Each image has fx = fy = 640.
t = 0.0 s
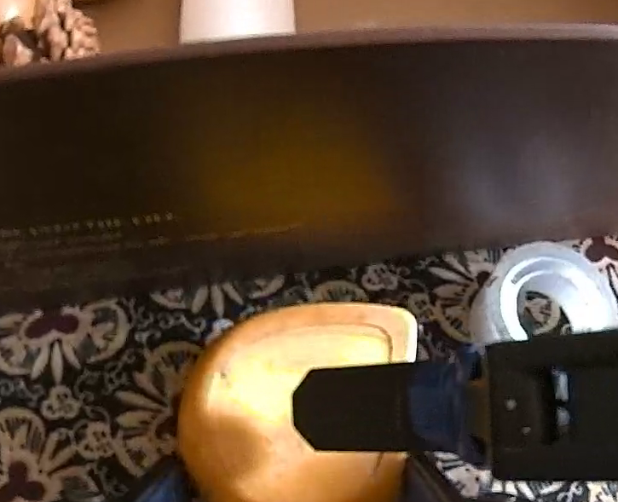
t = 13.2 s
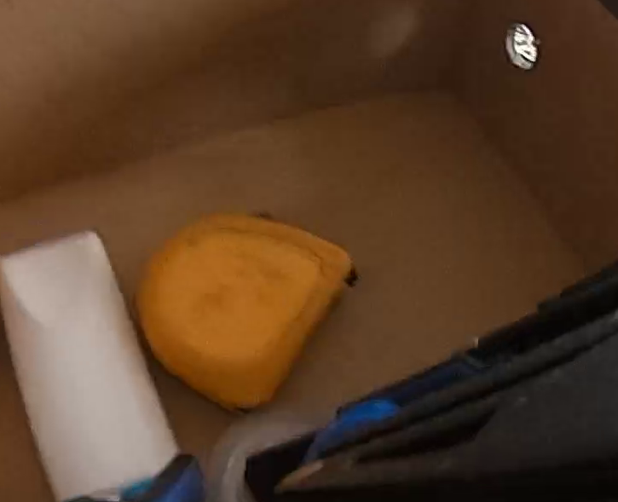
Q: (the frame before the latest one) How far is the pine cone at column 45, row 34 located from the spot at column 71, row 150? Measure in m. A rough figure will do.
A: 0.08 m.
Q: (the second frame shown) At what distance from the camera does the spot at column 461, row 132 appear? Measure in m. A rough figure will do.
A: 0.27 m.
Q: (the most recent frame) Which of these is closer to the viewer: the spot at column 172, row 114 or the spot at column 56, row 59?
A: The spot at column 56, row 59.
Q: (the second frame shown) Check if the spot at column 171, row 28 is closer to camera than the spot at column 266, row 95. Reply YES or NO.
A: YES.
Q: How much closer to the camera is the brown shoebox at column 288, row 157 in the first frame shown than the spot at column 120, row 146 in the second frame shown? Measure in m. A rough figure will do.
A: 0.12 m.
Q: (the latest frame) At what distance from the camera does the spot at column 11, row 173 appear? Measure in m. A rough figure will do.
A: 0.22 m.
